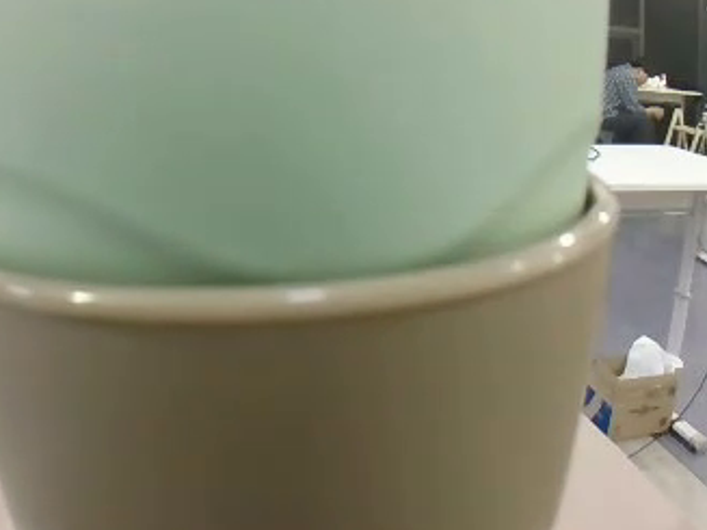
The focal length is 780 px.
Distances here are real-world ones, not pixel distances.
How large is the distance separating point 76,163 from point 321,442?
32 millimetres

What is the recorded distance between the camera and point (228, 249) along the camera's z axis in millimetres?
64

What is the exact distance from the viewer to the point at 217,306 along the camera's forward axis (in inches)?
2.40

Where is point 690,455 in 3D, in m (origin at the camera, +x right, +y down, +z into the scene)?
(1.112, 0.593, 2.317)

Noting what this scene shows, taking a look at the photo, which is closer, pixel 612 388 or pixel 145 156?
pixel 145 156

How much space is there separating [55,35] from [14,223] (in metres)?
0.018

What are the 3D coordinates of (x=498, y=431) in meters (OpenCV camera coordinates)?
(0.014, 0.016, 0.072)

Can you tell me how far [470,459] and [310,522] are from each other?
0.016 meters

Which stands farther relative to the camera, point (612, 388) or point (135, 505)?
point (612, 388)

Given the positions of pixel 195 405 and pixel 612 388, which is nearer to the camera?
pixel 195 405

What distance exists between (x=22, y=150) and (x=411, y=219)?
0.035 m

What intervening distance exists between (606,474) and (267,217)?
2.184ft

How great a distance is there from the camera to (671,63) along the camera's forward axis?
646.5 centimetres

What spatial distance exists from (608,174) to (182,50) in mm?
2083

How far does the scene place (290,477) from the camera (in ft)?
0.216

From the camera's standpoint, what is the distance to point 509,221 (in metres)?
0.070

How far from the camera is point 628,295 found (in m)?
3.545

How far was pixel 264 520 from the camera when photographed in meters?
0.067

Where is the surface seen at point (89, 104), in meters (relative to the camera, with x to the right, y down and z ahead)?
(-0.021, -0.014, 0.061)

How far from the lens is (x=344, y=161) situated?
63 mm

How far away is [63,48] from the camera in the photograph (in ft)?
0.194
